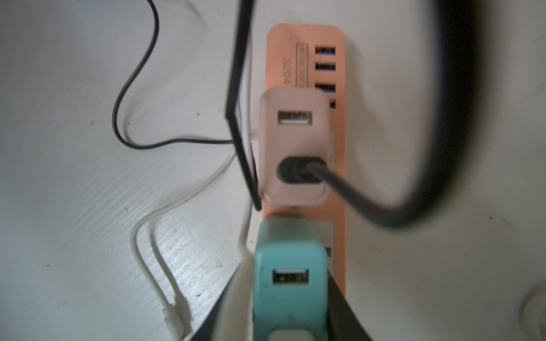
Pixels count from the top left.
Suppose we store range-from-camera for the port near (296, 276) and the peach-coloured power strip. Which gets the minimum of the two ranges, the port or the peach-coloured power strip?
the port

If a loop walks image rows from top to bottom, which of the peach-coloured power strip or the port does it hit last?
the port

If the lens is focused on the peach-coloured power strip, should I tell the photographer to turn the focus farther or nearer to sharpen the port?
nearer

